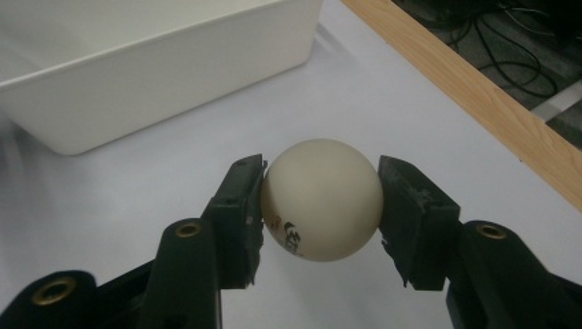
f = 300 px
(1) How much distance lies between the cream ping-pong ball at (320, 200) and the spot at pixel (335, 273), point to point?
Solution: 17.0 centimetres
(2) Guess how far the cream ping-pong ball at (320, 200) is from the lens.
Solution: 8.3 centimetres
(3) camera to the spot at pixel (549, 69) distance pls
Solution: 135.6 centimetres
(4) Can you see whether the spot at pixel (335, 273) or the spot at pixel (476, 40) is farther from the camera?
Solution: The spot at pixel (476, 40)
